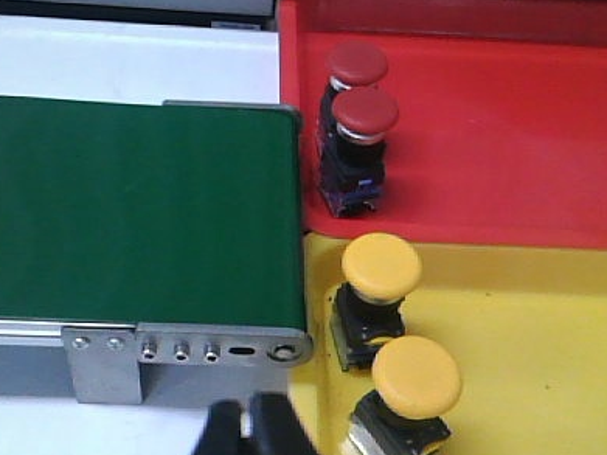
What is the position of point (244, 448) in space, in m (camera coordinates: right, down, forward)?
(-0.007, 0.028, 0.095)

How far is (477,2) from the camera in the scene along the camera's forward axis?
1.915 ft

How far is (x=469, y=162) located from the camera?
1.699 ft

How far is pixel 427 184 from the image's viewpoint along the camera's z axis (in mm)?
501

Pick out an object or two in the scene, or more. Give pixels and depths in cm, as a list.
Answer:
- yellow tray [592, 437]: 39.6 cm
- red tray [531, 129]: 54.7 cm

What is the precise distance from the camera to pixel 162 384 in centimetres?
39.4

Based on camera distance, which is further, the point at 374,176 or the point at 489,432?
the point at 374,176

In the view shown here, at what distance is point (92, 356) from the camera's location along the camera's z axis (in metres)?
0.35

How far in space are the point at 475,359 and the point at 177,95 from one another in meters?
0.27

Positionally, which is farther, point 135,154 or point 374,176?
point 374,176

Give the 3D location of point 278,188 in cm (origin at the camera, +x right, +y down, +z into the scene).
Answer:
(-1.3, -2.0, 39.7)

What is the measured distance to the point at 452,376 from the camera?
323 mm

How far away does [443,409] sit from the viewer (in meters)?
0.32

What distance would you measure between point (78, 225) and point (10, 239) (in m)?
0.03

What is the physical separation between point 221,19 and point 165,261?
30.4 centimetres

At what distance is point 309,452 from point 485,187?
0.43 m

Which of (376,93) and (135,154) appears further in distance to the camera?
(376,93)

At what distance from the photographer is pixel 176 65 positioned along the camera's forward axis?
1.846 ft
